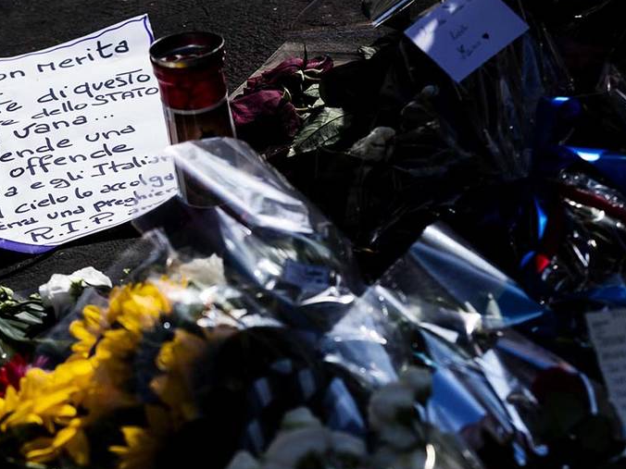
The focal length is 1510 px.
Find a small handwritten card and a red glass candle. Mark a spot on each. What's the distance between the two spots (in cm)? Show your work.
Small handwritten card: pixel (23, 141), depth ≈ 167.9 cm
Red glass candle: pixel (193, 85), depth ≈ 124.3 cm
Gap in the image plane ≈ 21.3 cm
Depth gap = 167.9 − 124.3 = 43.6 cm
Distance = √(gap in the image plane² + depth gap²) = √(21.3² + 43.6²) = 48.5 cm
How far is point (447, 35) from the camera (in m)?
1.228
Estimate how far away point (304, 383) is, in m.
0.976
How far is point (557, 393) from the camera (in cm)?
100.1
